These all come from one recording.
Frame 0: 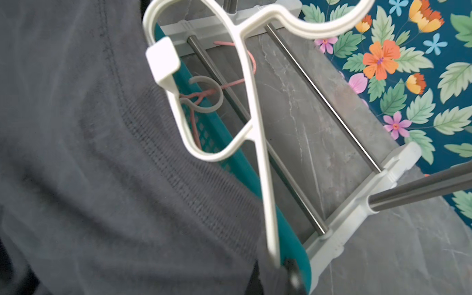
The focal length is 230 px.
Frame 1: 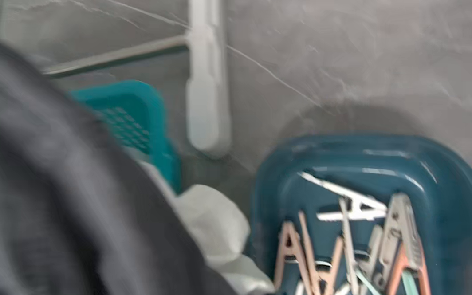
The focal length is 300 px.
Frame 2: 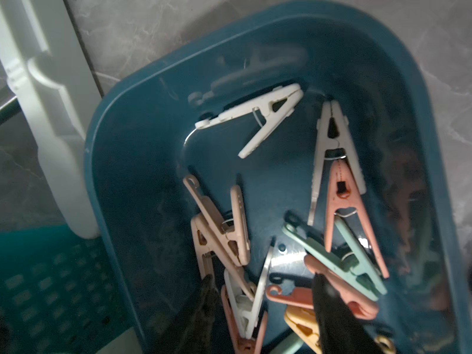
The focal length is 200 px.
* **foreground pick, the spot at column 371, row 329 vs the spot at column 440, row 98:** The spot at column 440, row 98
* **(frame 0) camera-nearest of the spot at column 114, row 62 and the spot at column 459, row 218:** The spot at column 114, row 62
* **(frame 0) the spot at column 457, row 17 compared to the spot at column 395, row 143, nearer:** The spot at column 457, row 17
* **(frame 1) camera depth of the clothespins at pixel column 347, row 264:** 0.262 m
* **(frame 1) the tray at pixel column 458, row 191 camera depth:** 0.222 m
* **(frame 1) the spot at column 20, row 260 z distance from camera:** 0.134 m
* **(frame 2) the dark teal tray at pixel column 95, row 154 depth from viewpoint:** 0.115 m
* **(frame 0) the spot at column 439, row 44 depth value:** 0.333 m
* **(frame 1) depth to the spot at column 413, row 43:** 0.294 m
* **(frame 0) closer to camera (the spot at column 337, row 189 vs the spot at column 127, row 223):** The spot at column 127, row 223
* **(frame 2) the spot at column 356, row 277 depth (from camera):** 0.127 m
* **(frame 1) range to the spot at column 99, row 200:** 0.138 m
